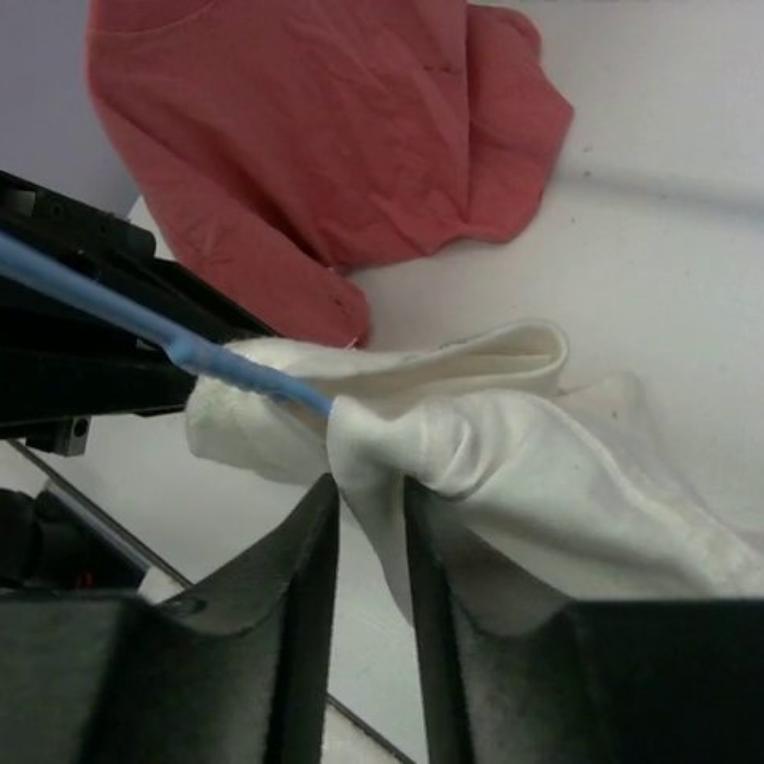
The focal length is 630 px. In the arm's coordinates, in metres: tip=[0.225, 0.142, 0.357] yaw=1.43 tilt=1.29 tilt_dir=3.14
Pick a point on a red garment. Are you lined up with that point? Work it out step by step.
Red garment: pixel (300, 139)
Where the gripper would land, going straight down: (372, 467)
Error right in the picture ≈ -0.154 m
Error up in the picture ≈ 0.323 m
Picture right, in the arm's axes = (cos(yaw), sin(yaw)) = (cos(1.43), sin(1.43)) = (0.140, 0.990)
Picture up, in the arm's axes = (-sin(yaw), cos(yaw)) = (-0.990, 0.140)
Move = error right * picture right + error up * picture up = -0.154 * (0.140, 0.990) + 0.323 * (-0.990, 0.140) = (-0.341, -0.107) m
New position = tip + move = (0.225, 0.142) + (-0.341, -0.107) = (-0.116, 0.035) m
Distance to move = sqrt((-0.341)^2 + (-0.107)^2) = 0.357 m
Lined up (within 0.02 m)? 0.357 >= 0.02, so no
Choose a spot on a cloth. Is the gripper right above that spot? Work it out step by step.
Cloth: pixel (417, 417)
Where the gripper would land, going straight down: (372, 467)
Error right in the picture ≈ 0.016 m
Error up in the picture ≈ 0.007 m
Picture right, in the arm's axes = (cos(yaw), sin(yaw)) = (cos(1.43), sin(1.43)) = (0.140, 0.990)
Picture up, in the arm's axes = (-sin(yaw), cos(yaw)) = (-0.990, 0.140)
Move = error right * picture right + error up * picture up = 0.016 * (0.140, 0.990) + 0.007 * (-0.990, 0.140) = (-0.005, 0.017) m
New position = tip + move = (0.225, 0.142) + (-0.005, 0.017) = (0.220, 0.159) m
Distance to move = sqrt((-0.005)^2 + 0.017^2) = 0.018 m
Lined up (within 0.02 m)? 0.018 < 0.02, so yes
